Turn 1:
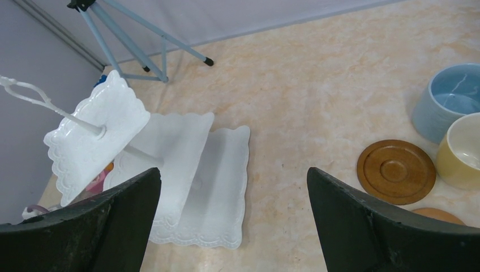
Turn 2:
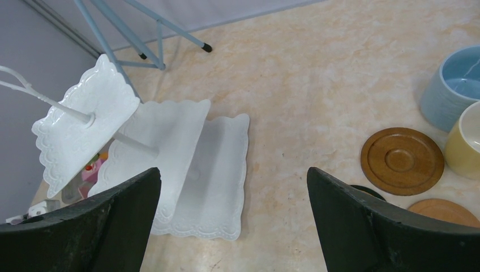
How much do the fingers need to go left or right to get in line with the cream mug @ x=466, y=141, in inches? right by 11 inches
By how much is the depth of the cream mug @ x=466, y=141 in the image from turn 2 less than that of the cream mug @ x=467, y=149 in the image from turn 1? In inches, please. 3 inches
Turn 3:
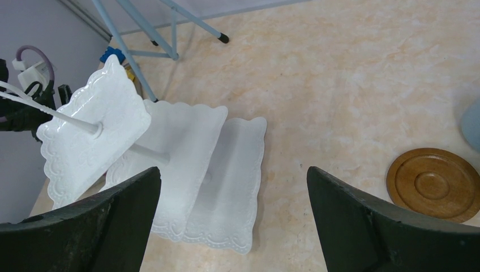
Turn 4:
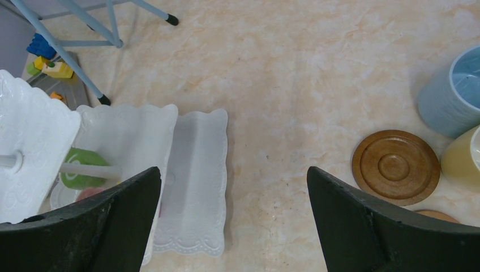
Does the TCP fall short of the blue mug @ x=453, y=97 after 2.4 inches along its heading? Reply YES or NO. YES
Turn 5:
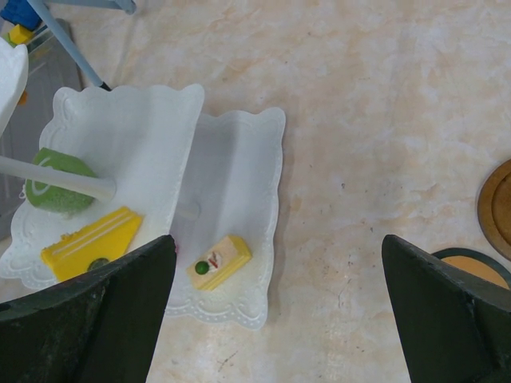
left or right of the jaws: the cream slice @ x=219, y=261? left
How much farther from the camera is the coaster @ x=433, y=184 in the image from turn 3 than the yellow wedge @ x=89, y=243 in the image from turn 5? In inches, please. 3 inches
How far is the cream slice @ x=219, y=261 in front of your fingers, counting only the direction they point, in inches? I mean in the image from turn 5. about 4 inches
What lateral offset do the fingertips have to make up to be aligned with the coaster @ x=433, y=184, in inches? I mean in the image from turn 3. right by 11 inches
